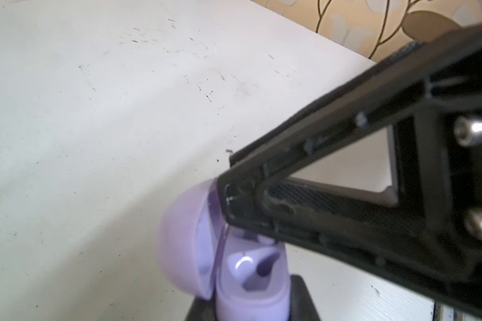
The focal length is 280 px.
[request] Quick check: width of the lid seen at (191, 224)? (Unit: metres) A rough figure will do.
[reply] approx. 0.02 m
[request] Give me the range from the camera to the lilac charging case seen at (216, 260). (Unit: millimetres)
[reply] approx. 84 mm
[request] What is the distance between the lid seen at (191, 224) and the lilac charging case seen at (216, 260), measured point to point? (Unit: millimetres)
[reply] approx. 14 mm
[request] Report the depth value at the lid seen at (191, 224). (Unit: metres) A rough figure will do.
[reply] approx. 0.08 m
